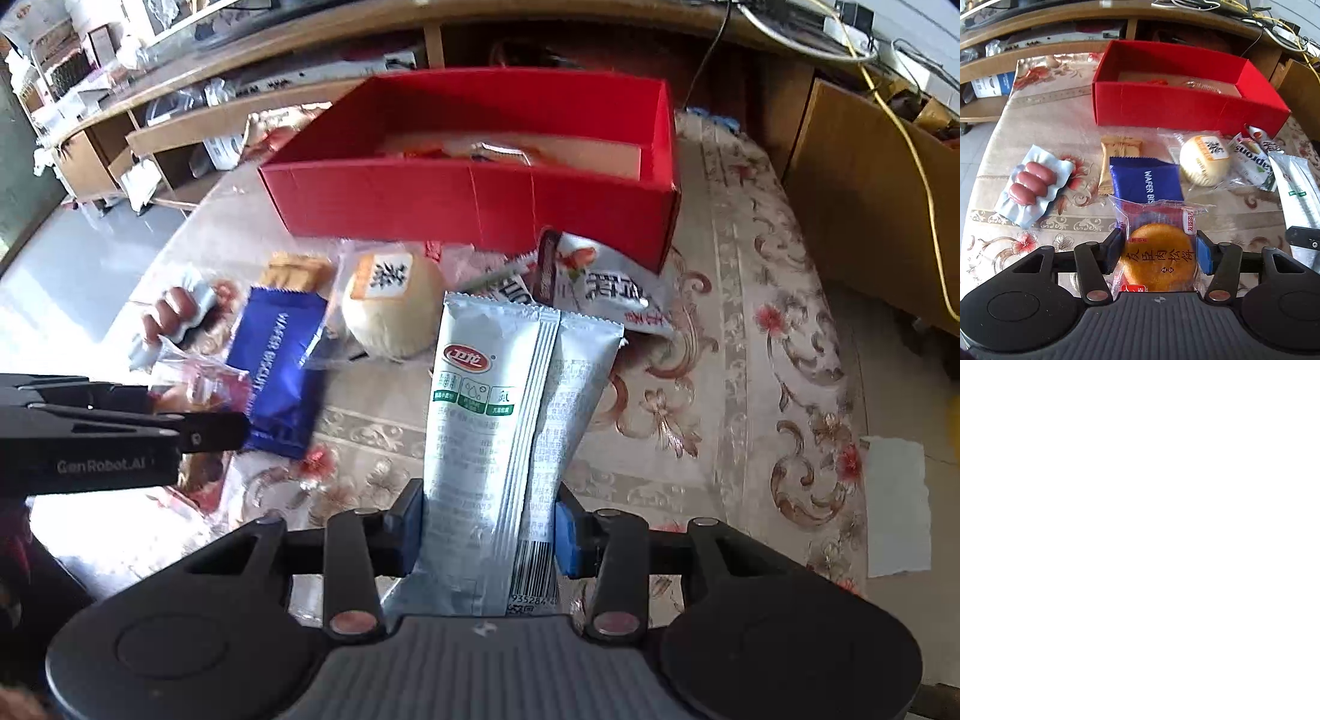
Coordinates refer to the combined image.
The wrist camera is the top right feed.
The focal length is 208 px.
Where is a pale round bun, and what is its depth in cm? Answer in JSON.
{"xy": [1204, 160], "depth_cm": 21.4}
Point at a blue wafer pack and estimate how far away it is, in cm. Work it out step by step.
Location: (1146, 180)
Edges: (1111, 180), (1179, 180)
Apparent span = 1179 - 1111 = 68 px
Actual span: about 7.1 cm
Depth = focal length * actual span / apparent span = 208 * 7.1 / 68 = 21.7 cm
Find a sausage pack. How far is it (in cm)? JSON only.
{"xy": [1032, 182], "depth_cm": 18.9}
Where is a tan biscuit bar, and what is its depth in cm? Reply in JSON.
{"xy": [1118, 155], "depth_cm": 23.1}
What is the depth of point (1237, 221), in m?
0.225
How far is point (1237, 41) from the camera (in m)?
0.491
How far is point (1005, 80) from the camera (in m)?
0.449
